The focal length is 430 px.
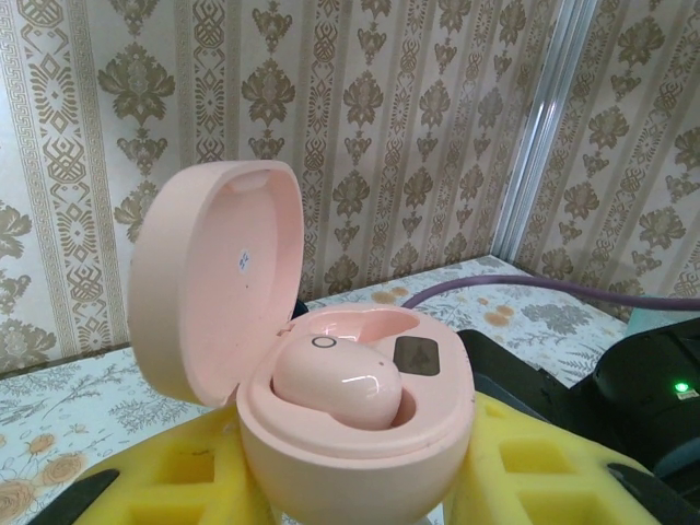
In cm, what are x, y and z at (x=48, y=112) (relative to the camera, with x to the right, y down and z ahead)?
(-27.8, -13.8, 38.5)

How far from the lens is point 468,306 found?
0.70m

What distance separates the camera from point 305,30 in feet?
1.62

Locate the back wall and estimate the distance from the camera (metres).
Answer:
(438, 131), 0.692 metres

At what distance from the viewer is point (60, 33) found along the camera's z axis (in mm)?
367

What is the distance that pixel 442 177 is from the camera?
74.7cm

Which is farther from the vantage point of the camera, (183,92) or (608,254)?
(608,254)

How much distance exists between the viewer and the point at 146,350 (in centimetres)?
5.5

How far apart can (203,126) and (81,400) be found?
31.4 cm

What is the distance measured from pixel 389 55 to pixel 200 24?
25.6 cm

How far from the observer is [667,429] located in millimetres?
166

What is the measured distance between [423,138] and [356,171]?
0.451 feet

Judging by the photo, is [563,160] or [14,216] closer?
[14,216]

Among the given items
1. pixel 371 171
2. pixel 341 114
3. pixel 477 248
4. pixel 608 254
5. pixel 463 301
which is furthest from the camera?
pixel 477 248

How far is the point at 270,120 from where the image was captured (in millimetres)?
514

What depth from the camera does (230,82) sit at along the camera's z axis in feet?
1.53

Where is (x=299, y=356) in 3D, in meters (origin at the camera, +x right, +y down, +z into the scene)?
(-0.009, 0.015, 0.067)

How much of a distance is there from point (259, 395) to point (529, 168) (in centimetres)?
89.8
